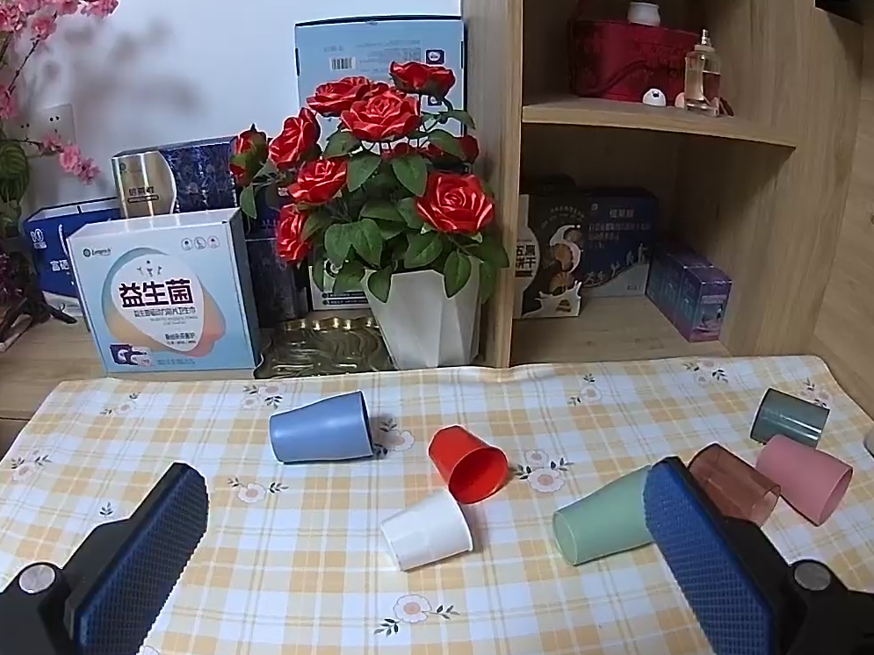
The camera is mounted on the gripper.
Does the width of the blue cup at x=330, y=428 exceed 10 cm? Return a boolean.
false

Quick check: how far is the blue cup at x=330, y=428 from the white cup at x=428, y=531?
about 16.4 cm

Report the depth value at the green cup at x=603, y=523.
about 42.4 cm

